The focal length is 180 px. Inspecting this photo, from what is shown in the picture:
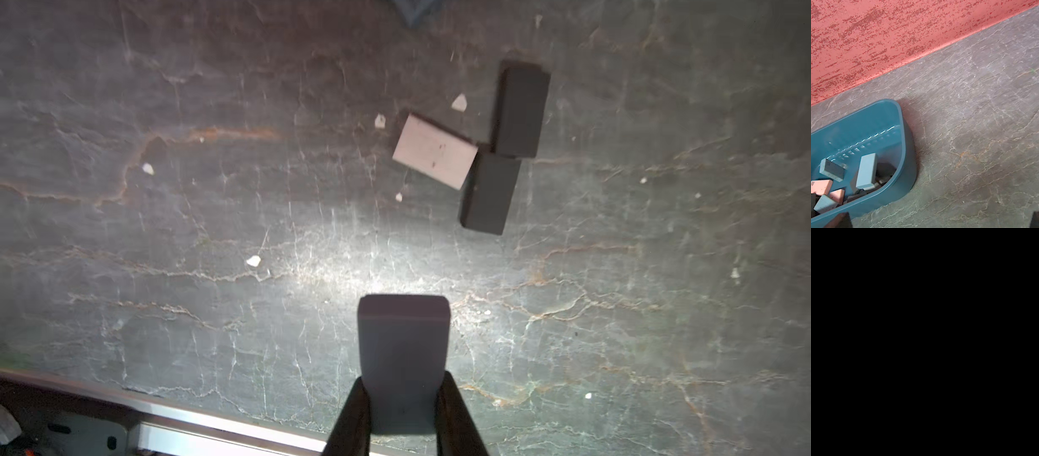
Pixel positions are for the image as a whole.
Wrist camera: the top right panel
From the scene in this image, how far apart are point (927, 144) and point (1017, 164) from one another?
0.488 feet

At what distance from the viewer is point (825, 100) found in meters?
0.564

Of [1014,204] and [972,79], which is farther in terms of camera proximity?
[972,79]

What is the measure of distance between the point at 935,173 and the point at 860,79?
0.397 metres

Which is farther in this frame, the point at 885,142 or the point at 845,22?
the point at 845,22

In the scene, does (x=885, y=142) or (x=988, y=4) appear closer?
(x=885, y=142)

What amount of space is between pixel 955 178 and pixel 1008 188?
7.5 cm

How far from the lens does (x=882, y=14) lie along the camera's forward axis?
442 mm

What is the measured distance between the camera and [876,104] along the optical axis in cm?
33.9

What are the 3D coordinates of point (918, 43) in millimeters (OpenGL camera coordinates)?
(-13, 174, -498)

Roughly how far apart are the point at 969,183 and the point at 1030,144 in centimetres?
10.2

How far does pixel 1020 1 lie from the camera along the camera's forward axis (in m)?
0.440

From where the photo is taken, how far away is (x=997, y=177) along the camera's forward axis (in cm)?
24.1

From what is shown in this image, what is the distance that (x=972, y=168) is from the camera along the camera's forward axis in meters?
0.264

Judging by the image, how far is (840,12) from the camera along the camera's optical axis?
1.432ft

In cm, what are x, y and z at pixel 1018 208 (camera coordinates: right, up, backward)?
(11.5, -10.8, -21.1)

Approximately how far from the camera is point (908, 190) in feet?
0.898
